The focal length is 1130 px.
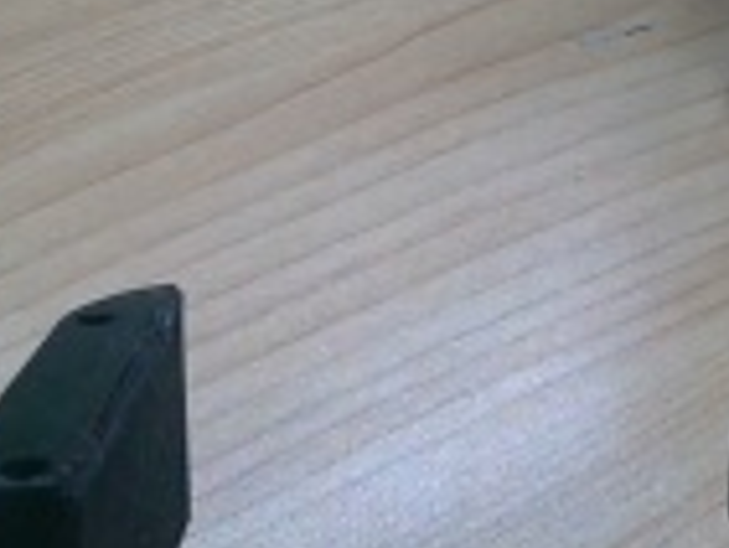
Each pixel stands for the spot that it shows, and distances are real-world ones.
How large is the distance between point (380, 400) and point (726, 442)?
0.05 m

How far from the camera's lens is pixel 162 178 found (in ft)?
0.59

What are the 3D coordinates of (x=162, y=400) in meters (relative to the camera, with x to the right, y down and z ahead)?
(-0.016, 0.010, 0.091)

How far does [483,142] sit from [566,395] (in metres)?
0.05

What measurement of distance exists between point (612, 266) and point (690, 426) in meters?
0.03

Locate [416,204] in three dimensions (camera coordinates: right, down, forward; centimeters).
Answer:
(0.8, -1.1, 18.1)

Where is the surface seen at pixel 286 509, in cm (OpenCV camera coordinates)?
(-1.0, 3.0, 14.2)

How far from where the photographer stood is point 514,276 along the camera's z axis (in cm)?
17.2

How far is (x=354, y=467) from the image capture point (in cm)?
14.7

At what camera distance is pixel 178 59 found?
200 mm

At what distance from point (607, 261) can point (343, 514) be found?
0.06m

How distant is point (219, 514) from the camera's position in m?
0.14

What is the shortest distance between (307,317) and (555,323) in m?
0.04

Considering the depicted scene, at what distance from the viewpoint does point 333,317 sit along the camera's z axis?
0.16m

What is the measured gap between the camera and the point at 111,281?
0.17 meters

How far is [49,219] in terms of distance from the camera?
0.17 metres

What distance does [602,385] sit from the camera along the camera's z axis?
0.524 feet
